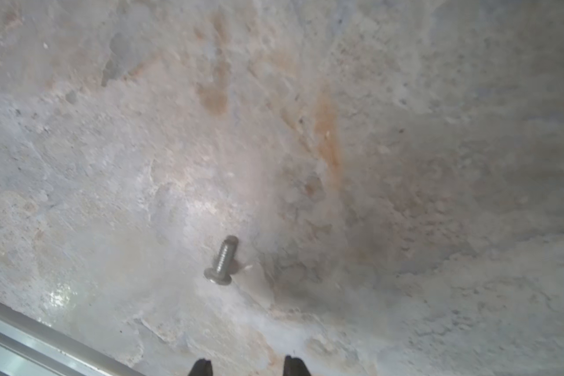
- How far is the screw located at (217, 274) beyond where the jaws currently end, along the gripper axis in millimetres? Just the number.
= 39
- Calculate the tool-frame translation, excluding approach, that aligns the gripper with the screw located at (217, 274). Report lengths in millimetres.
= 14 left / 5 up
